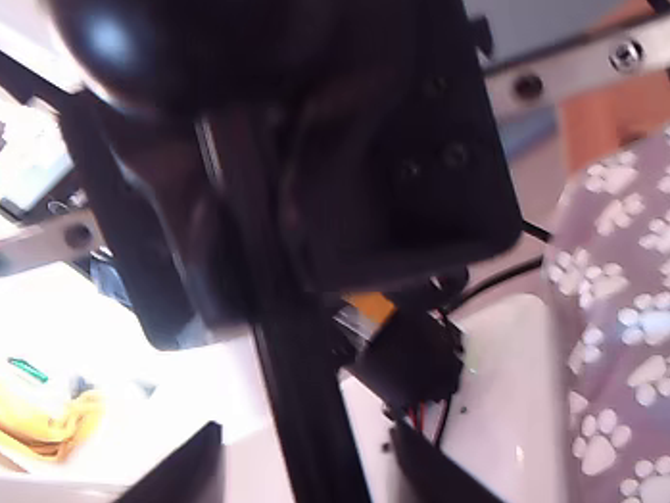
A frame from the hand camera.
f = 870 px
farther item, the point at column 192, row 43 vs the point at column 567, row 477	the point at column 567, row 477
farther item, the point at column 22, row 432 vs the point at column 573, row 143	the point at column 22, row 432
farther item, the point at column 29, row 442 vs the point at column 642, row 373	the point at column 29, row 442
